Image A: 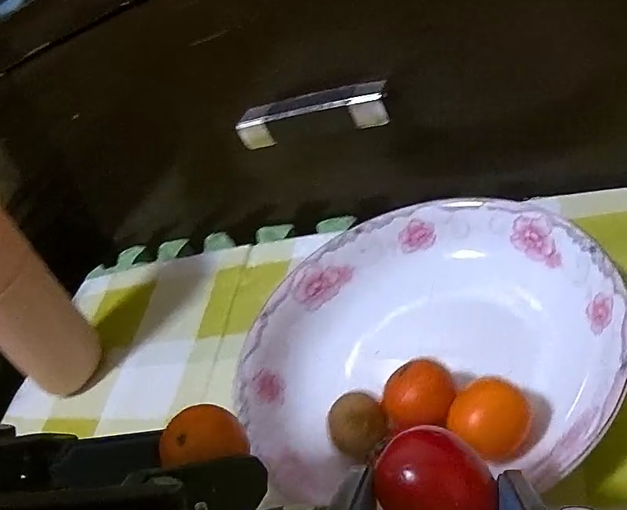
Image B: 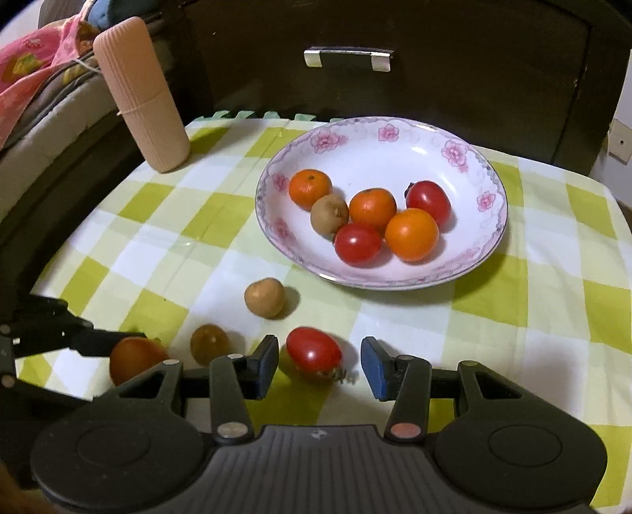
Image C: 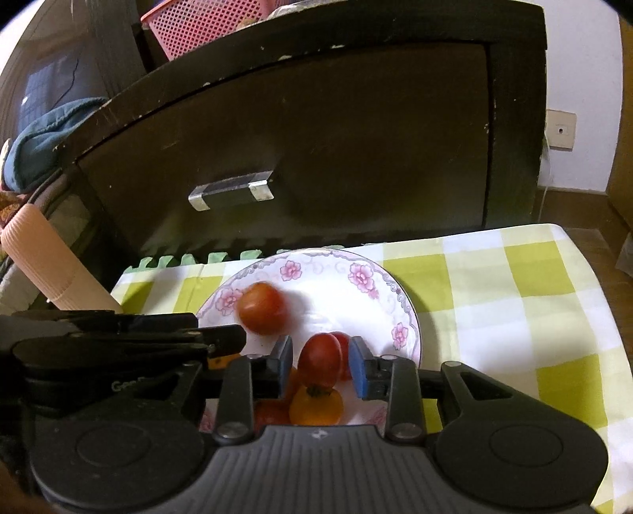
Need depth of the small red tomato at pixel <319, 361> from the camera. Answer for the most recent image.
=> Approximately 0.161 m.
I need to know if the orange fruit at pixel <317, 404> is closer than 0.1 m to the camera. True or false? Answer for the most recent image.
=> False.
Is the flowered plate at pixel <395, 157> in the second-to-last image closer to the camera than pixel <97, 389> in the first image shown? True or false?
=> True.
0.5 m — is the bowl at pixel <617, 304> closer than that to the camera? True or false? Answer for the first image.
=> True.
